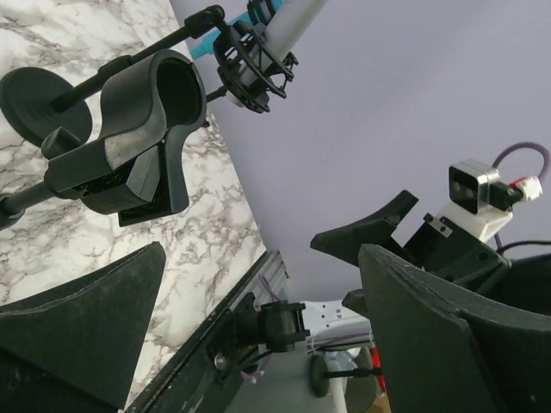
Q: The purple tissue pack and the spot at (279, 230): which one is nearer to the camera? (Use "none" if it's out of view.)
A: none
Q: is the camera less than 33 cm away from the spot at (512, 62)
(Y/N)
A: N
Q: Locate the empty clip and estimate the distance from the camera (centimetres). (Use "none" if it's out of view.)
A: (151, 112), 16.1 cm
Q: distance from camera to the spot at (199, 160), in centimetres?
A: 72.0
Q: Is there a grey microphone in view? (Y/N)
A: Y
